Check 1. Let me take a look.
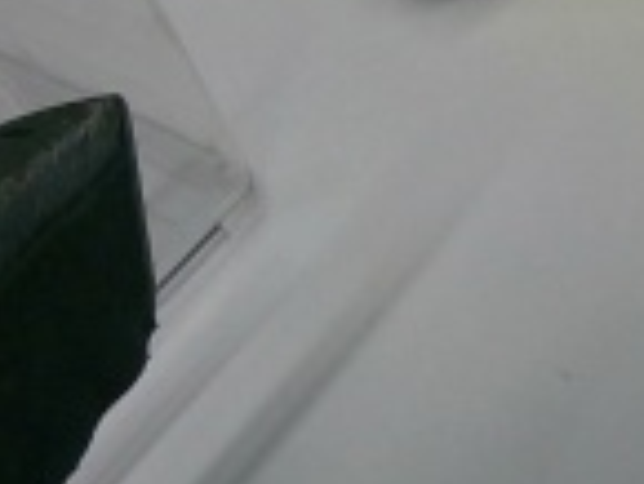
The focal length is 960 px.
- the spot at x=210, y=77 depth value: 0.242 m
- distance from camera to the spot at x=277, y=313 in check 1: 0.190 m
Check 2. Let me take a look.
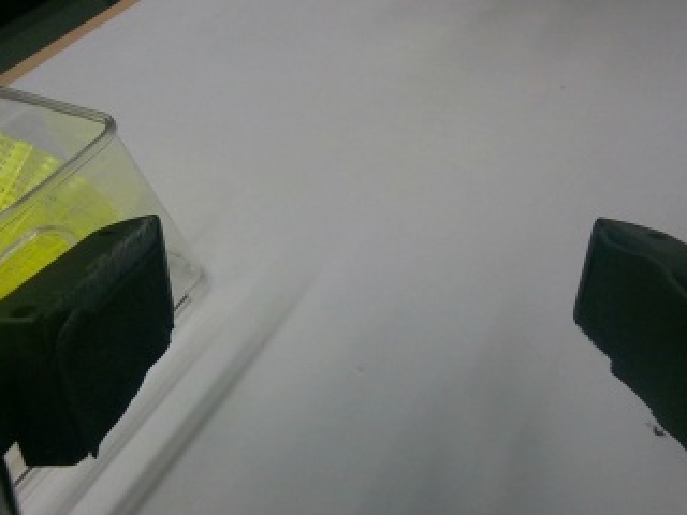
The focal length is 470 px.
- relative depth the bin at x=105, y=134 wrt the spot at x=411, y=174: -0.080 m
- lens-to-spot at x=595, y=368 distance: 0.143 m
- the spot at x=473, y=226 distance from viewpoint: 0.189 m
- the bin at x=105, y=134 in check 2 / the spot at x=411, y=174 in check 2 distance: 0.129 m
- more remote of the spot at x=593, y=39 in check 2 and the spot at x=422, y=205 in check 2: the spot at x=593, y=39 in check 2
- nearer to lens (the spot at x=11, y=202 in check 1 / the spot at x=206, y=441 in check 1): the spot at x=11, y=202 in check 1
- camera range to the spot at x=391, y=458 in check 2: 0.137 m
